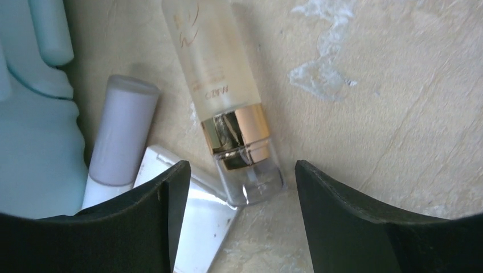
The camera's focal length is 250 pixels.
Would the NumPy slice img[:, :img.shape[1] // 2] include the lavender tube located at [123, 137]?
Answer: yes
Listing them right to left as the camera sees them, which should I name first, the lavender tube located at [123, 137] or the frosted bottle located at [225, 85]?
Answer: the frosted bottle
